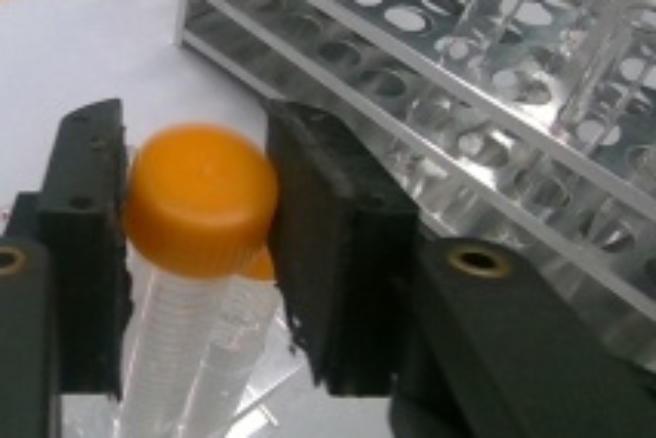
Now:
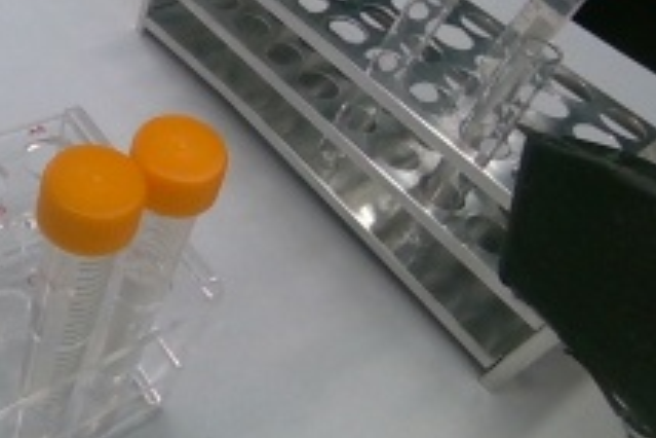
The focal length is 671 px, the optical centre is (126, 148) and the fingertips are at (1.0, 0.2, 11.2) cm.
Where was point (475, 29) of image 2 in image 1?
[552, 1]
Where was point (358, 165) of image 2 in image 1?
[438, 165]
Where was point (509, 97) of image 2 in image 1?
[606, 73]
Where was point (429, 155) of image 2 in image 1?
[521, 148]
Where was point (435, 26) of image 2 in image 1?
[514, 5]
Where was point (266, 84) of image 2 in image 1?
[321, 86]
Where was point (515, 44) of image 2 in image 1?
[612, 15]
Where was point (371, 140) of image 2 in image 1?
[449, 136]
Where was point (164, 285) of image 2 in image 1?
[256, 348]
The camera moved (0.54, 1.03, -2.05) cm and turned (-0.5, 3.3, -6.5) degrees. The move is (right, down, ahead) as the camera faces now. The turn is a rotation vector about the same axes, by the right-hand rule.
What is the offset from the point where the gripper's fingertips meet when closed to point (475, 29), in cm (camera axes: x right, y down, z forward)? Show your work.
Match in image 1: (552, 1)
Lens distortion: small
Corrected for the turn = (552, 1) rotated by (0.5, -3.3, 6.5) degrees = (514, 45)
Shift in x = 514 − 475 = 39 px
Pixels from centre = 514 − 126 = 388 px
Depth = (focal length × move right − pixels from centre × move ahead) / shift = (671 × 0.54 − 388 × (-2.05)) / 39 = (362.34 − (-795.4)) / 39 = 1157.74 / 39 = 29.7 cm
Right of the camera ≈ 15.6 cm
Down from the camera ≈ -5.3 cm
Offset = (right, down, depth) − fingertips = (15.6, -5.3, 29.7) − (1.0, 0.2, 11.2) = (14.6, -5.5, 18.5) cm
Would the fingertips close on that exact spot? no
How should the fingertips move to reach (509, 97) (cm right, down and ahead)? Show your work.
Match in image 1: (606, 73)
Lens distortion: small
Corrected for the turn = (606, 73) rotated by (0.5, -3.3, 6.5) degrees = (556, 121)
Shift in x = 556 − 509 = 47 px
Pixels from centre = 556 − 126 = 430 px
Depth = (focal length × move right − pixels from centre × move ahead) / shift = (671 × 0.54 − 430 × (-2.05)) / 47 = (362.34 − (-881.5)) / 47 = 1243.84 / 47 = 26.5 cm
Right of the camera = (x − centre x) × depth / focal length = (509 − 126) × 26.5 / 671 = 15.1 cm
Down from the camera = (y − centre y) × depth / focal length = (97 − 148) × 26.5 / 671 = -2.0 cm
Offset = (right, down, depth) − fingertips = (15.1, -2.0, 26.5) − (1.0, 0.2, 11.2) = (14.1, -2.2, 15.3) cm
Would the fingertips close on that exact spot? no
